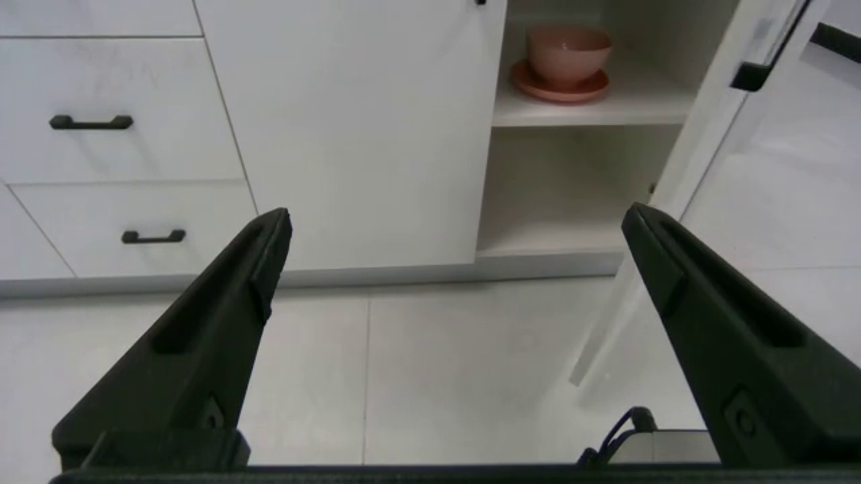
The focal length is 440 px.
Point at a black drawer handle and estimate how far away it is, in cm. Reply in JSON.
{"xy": [61, 121], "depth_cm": 61.7}
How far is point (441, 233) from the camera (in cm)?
81.3
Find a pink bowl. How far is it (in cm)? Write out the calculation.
Pixel: (575, 54)
Endpoints: (528, 55), (607, 55)
Size in pixels = 607 - 528 = 79 px
Real size ≈ 12.9 cm
Depth = focal length * real size / size in pixels = 440 * 12.9 / 79 = 71.8 cm
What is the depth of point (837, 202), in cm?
127.2
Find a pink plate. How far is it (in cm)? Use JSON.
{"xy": [589, 89], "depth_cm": 74.6}
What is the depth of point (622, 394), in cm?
81.1
